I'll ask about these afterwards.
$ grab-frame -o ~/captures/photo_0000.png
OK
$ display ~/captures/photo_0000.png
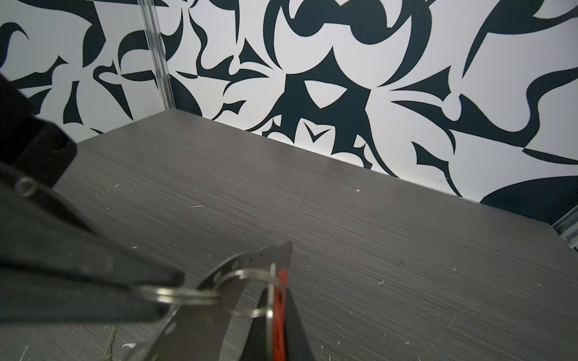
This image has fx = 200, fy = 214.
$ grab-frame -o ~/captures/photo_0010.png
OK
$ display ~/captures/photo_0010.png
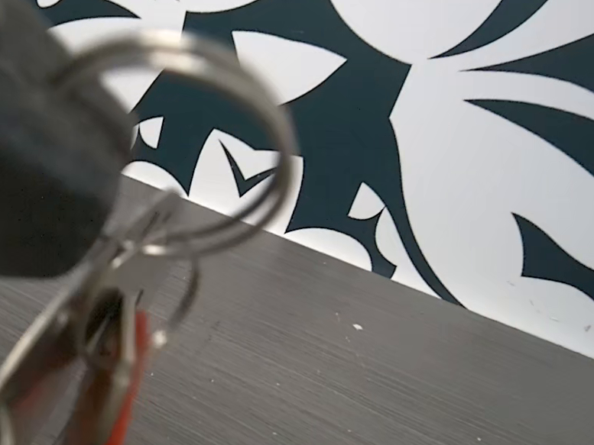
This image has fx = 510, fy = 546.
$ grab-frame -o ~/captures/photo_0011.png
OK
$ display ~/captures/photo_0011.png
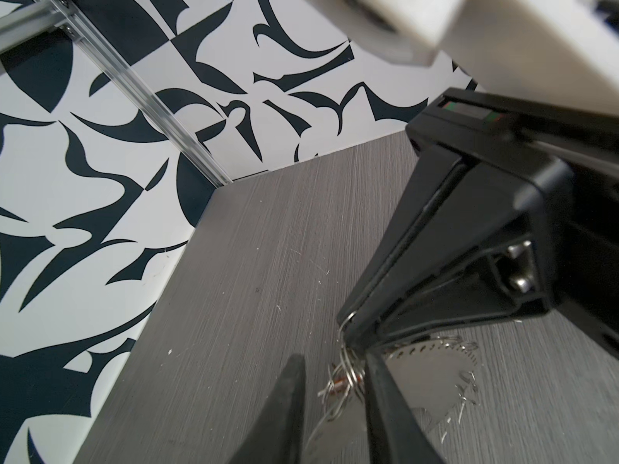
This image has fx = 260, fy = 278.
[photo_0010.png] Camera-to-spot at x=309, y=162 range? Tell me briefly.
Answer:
Close to 0.587 m.
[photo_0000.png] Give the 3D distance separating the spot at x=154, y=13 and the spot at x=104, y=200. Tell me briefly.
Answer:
Straight line: 0.571 m.
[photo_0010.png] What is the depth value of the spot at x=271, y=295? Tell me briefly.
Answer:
Maybe 0.495 m.
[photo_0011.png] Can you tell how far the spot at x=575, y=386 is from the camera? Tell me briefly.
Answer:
Roughly 0.202 m.
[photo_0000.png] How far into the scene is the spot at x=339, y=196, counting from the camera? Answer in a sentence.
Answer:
I'd say 0.455 m.
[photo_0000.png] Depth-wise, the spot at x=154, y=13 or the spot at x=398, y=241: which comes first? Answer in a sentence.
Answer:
The spot at x=398, y=241 sits closer.
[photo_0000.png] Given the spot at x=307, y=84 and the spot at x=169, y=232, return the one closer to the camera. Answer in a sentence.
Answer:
The closer one is the spot at x=169, y=232.
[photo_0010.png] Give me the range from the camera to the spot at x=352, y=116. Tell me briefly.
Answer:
About 0.569 m from the camera.
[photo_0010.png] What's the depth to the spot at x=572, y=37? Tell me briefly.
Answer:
Approximately 0.532 m.
